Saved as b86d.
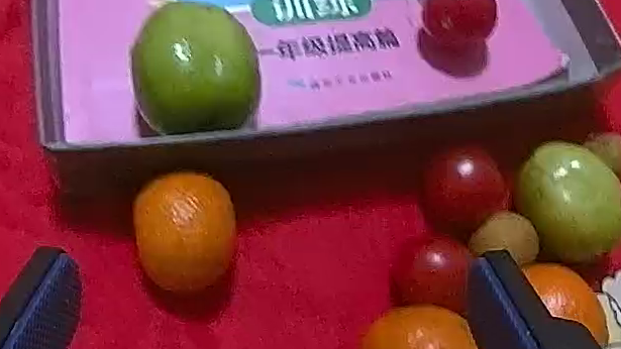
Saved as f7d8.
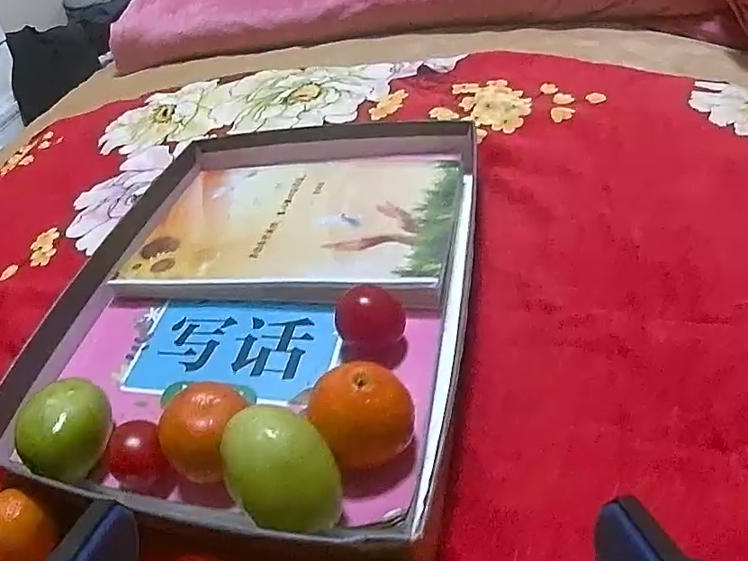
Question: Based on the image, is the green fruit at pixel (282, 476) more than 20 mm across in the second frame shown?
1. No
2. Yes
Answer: 2.

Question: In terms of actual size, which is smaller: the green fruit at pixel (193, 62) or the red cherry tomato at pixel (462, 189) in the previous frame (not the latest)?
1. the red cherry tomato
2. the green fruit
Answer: 1.

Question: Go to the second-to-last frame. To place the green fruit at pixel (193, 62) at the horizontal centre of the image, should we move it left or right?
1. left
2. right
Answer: 2.

